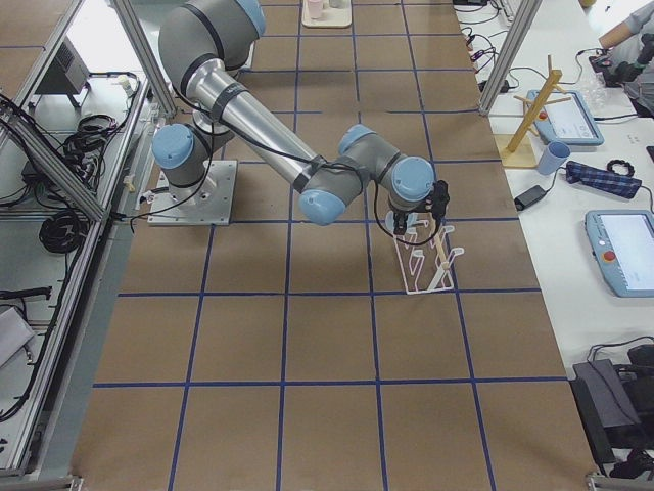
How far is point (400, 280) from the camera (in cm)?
107.9
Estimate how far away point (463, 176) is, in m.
1.263
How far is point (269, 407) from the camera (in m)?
0.917
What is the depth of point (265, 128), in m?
0.667
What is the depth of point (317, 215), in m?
0.677
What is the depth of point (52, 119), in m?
2.320
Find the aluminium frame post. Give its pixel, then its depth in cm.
(512, 49), 118.2 cm
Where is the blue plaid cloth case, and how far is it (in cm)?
(606, 181), 130.3 cm
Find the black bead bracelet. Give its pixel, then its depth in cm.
(611, 163), 138.1 cm
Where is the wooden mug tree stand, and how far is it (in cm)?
(519, 147), 139.6 cm
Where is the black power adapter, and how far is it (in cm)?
(534, 193), 129.5 cm
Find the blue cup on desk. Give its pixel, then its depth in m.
(555, 153), 1.295 m
